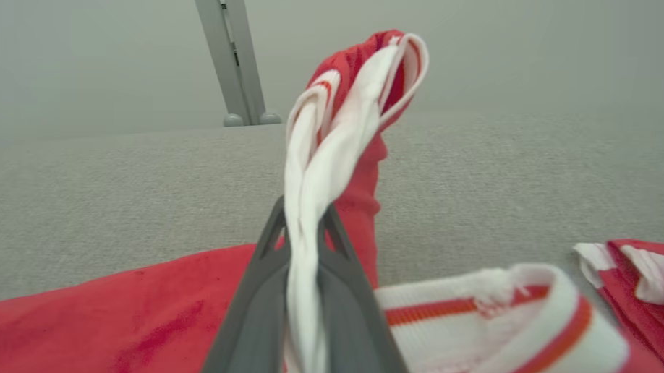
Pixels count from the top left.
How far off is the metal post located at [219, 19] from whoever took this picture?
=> Roughly 55.8 cm from the viewpoint.
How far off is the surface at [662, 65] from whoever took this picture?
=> Roughly 58.2 cm from the viewpoint.
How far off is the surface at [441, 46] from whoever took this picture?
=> Roughly 57.9 cm from the viewpoint.
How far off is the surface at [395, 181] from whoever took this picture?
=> Roughly 27.1 cm from the viewpoint.
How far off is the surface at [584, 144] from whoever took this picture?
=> Roughly 29.9 cm from the viewpoint.
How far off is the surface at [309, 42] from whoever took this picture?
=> Roughly 58.1 cm from the viewpoint.
